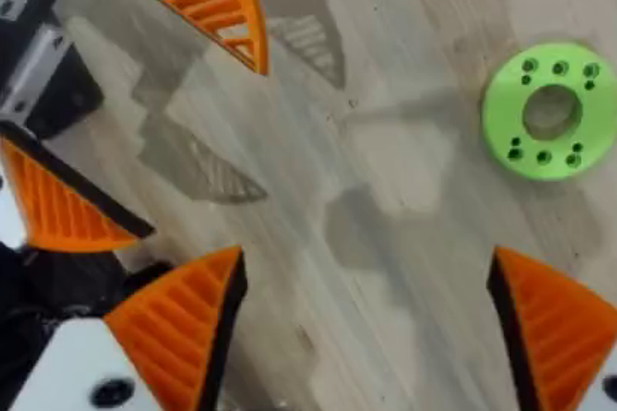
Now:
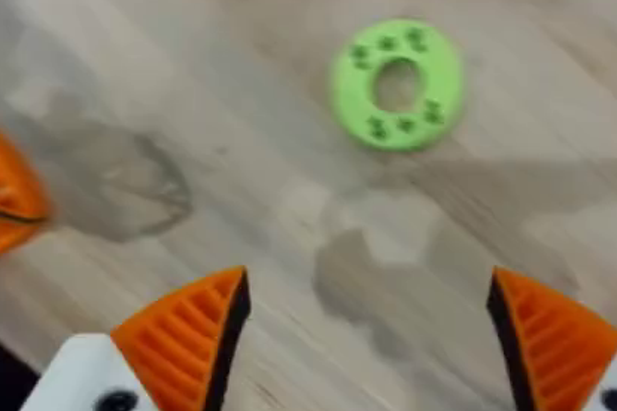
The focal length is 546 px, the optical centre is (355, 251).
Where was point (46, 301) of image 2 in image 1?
[128, 183]
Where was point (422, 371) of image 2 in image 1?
[453, 376]
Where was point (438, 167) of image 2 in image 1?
[552, 204]
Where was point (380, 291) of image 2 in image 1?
[447, 294]
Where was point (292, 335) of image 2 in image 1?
[349, 302]
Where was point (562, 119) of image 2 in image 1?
out of view
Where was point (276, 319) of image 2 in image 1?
[340, 282]
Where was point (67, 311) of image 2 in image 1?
[145, 201]
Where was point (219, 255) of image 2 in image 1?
[310, 204]
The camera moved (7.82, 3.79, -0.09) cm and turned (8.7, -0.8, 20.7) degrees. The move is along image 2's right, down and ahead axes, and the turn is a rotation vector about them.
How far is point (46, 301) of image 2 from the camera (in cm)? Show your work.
Same point in image 1: (128, 183)
Lens distortion: small
With the camera's turn undone = (128, 183) rotated by (-8.7, 0.8, -20.7) degrees = (141, 348)
Parallax in x = 141 - 46 = 95 px
Pixels from centre = 141 - 355 = -214 px
Depth = (focal length * move right - pixels from centre * move ahead) / parallax = (546 * 7.82 - (-214) * (-0.09)) / 95 = (4269.72 - 19.26) / 95 = 4250.46 / 95 = 44.7 cm
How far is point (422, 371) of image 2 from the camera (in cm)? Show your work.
Same point in image 1: (453, 376)
Lens distortion: small
With the camera's turn undone = (453, 376) rotated by (-8.7, 0.8, -20.7) degrees = (520, 419)
Parallax in x = 520 - 422 = 98 px
Pixels from centre = 520 - 355 = 165 px
Depth = (focal length * move right - pixels from centre * move ahead) / parallax = (546 * 7.82 - 165 * (-0.09)) / 98 = (4269.72 - (-14.85)) / 98 = 4284.57 / 98 = 43.7 cm
